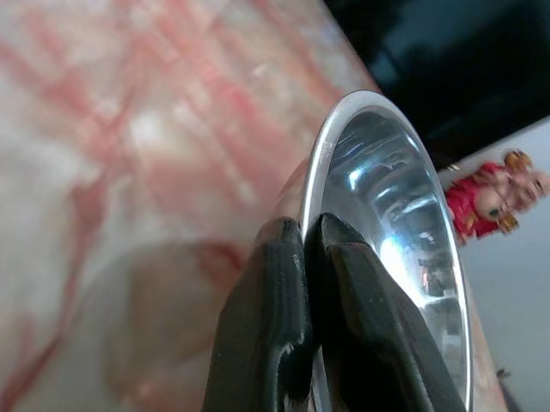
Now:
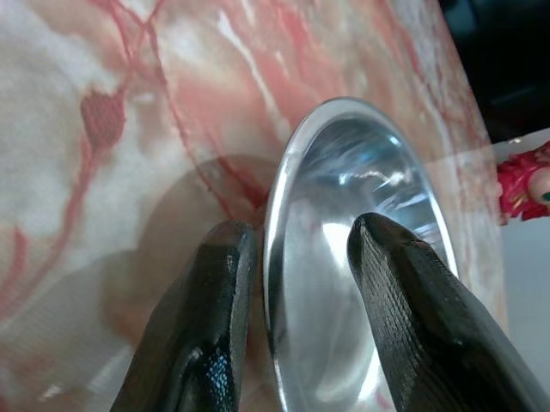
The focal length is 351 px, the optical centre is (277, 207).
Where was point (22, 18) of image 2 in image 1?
[16, 128]
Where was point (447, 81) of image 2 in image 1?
hidden
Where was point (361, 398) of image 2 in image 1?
out of view
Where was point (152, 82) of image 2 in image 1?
[128, 166]
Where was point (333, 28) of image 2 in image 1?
[275, 97]
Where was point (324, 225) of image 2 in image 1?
hidden
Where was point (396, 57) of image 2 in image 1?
hidden
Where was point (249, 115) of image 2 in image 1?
[214, 183]
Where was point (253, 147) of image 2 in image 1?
[221, 210]
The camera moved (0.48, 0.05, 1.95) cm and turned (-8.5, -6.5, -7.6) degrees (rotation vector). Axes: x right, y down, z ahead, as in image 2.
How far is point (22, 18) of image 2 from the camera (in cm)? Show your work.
In image 1: (16, 128)
Lens distortion: small
Corrected for the turn = (16, 128) rotated by (8.5, 6.5, 7.6) degrees = (77, 48)
Parallax in x = 77 - 22 = 55 px
Pixels from centre = 77 - 277 = -200 px
Depth = (focal length * move right - pixels from centre * move ahead) / parallax = (351 * 0.48 - (-200) * 1.95) / 55 = (168.48 - (-390)) / 55 = 558.48 / 55 = 10.2 cm
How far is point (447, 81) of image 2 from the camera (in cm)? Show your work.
In image 1: hidden, so can't triangulate
Estimated depth ≈ 58.5 cm
